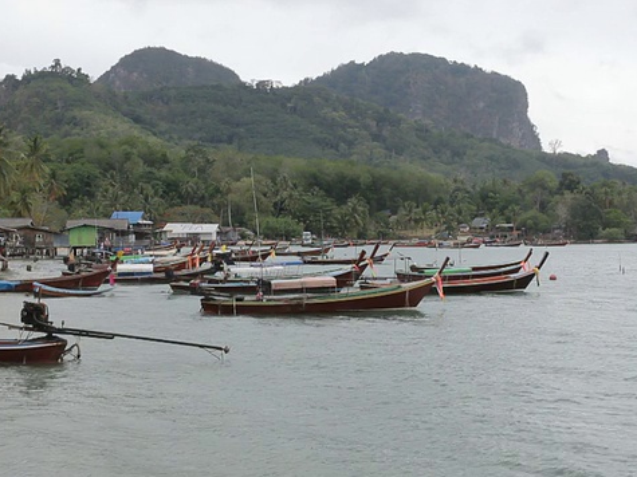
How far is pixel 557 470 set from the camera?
13832 mm

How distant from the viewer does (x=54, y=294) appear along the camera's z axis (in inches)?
1509

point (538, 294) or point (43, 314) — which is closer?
point (43, 314)

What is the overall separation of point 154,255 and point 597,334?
4736cm

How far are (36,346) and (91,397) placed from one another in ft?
9.27

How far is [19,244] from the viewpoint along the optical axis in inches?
3029

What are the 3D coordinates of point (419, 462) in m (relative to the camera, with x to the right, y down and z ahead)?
(1.79, 4.00, 14.32)

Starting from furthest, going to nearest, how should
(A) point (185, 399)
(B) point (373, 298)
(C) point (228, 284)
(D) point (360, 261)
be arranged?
(D) point (360, 261) > (C) point (228, 284) > (B) point (373, 298) > (A) point (185, 399)

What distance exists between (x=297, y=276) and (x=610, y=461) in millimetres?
26255

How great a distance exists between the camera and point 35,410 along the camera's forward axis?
56.3 ft

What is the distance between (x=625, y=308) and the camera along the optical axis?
3939 centimetres

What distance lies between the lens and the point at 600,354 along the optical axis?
25.4 metres

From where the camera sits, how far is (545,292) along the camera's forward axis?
156 feet

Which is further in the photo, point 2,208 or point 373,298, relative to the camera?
point 2,208

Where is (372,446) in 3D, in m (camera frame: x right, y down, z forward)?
(1.01, 3.93, 15.15)

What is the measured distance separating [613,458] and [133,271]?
39.0m

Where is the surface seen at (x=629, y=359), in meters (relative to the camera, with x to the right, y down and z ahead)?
(9.47, 3.69, 24.39)

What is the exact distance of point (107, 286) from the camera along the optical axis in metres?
45.8

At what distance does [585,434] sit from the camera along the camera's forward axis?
52.1ft

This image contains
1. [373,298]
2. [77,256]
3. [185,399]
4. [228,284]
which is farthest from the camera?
[77,256]

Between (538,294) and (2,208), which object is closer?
(538,294)

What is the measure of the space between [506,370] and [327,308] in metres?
11.1

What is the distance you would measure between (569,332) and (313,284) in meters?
10.6
